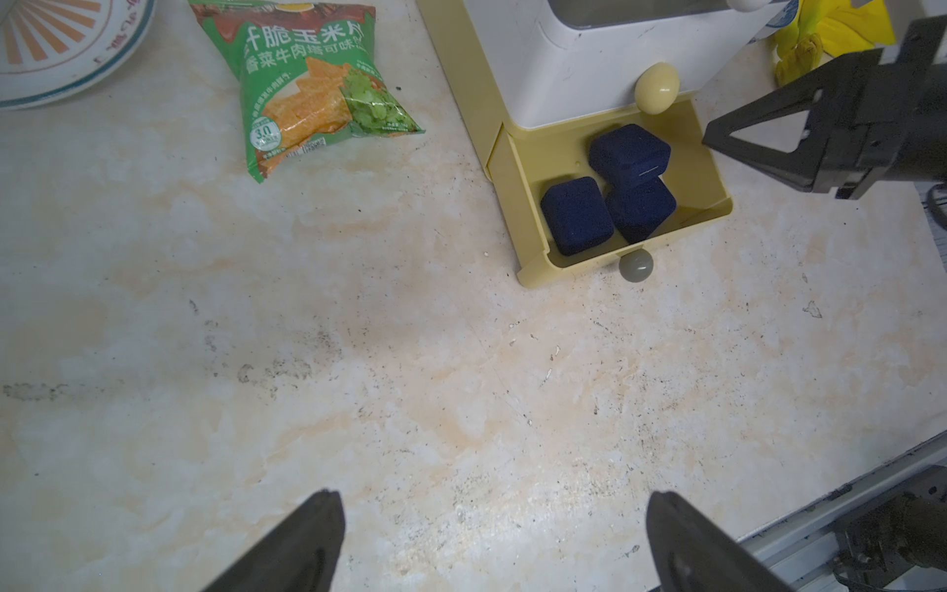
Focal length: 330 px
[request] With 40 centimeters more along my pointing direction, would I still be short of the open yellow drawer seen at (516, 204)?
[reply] No
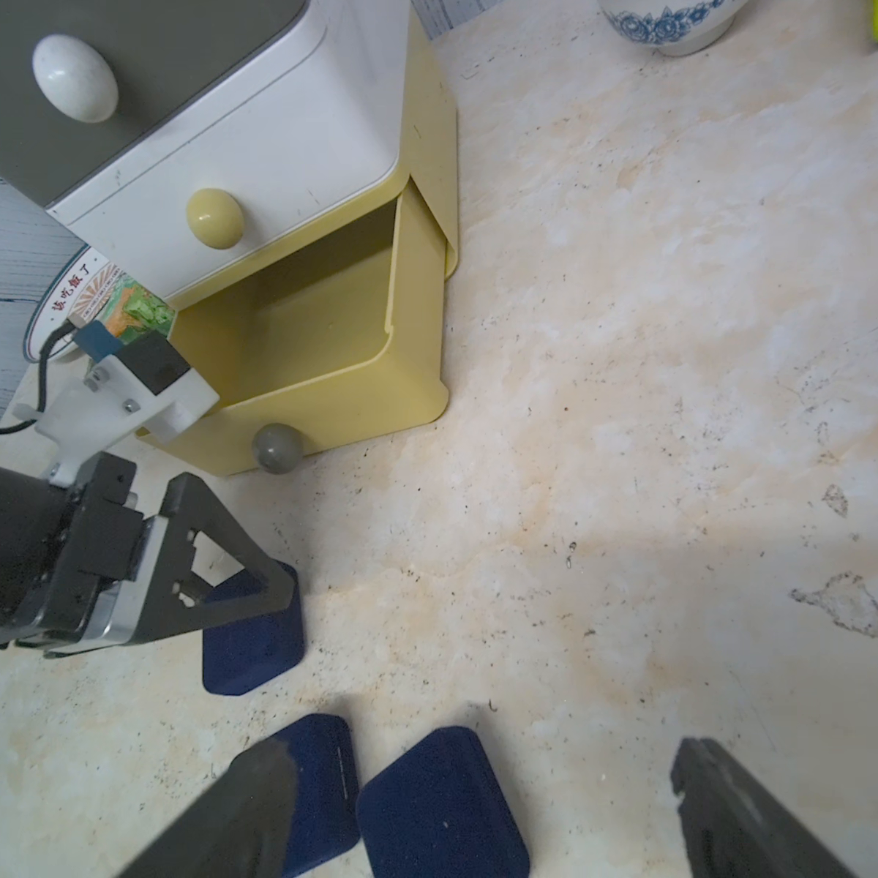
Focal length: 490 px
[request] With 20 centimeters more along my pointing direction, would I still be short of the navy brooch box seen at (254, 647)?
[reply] No
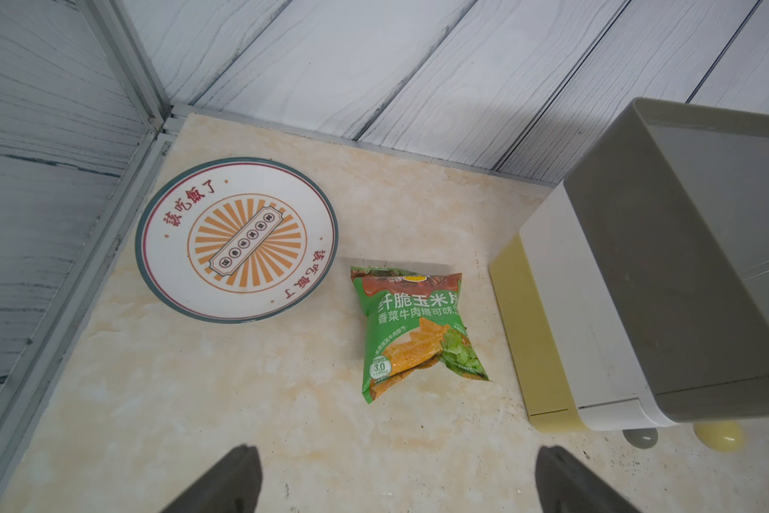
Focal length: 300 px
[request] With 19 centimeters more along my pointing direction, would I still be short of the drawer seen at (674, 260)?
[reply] No
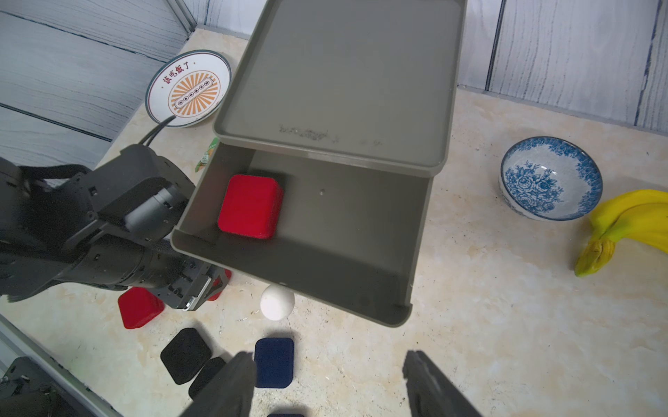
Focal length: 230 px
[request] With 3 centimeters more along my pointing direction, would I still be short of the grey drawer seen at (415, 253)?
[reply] Yes
